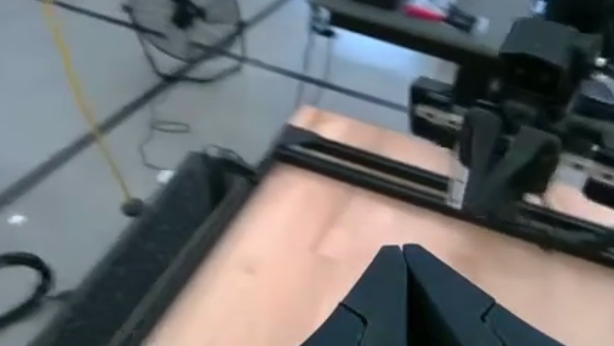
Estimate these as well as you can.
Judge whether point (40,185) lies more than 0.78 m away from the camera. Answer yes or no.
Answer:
Yes.
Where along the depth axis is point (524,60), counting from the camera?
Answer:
0.31 m.
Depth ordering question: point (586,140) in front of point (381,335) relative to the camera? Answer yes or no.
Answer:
No.
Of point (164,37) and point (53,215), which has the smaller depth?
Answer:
Point (53,215).
